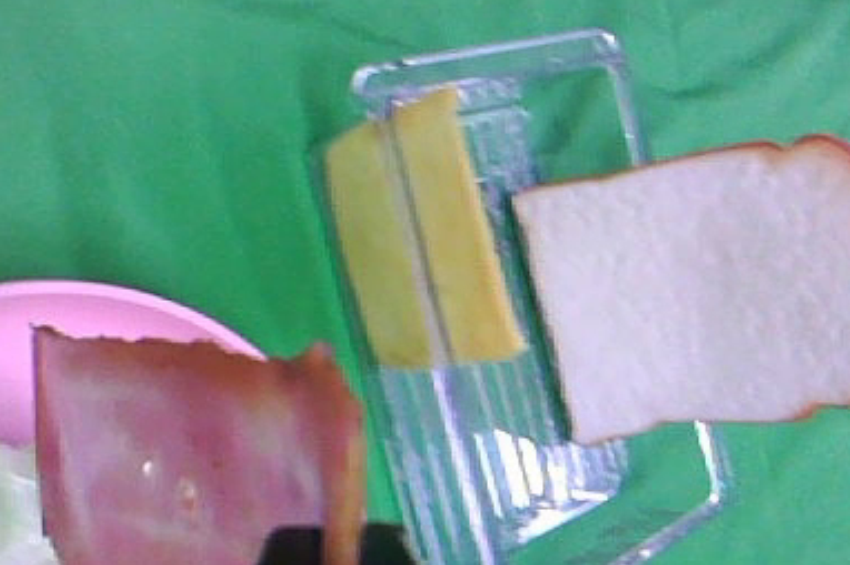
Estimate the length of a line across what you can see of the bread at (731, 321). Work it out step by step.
Actual size ≈ 10.0 cm
Edges: (696, 153), (752, 421)
Size in the image = √((752 − 696)² + (421 − 153)²) = 274 px
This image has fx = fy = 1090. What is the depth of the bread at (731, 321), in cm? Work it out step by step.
Depth = focal length × actual size ÷ size in the image = 1090 × 10.0 ÷ 274 = 39.8 cm
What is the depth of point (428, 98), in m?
0.342
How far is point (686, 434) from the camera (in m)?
0.468
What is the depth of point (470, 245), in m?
0.332
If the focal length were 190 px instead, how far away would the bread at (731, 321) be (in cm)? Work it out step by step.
Depth = focal length × actual size ÷ size in the image = 190 × 10.0 ÷ 274 = 6.9 cm
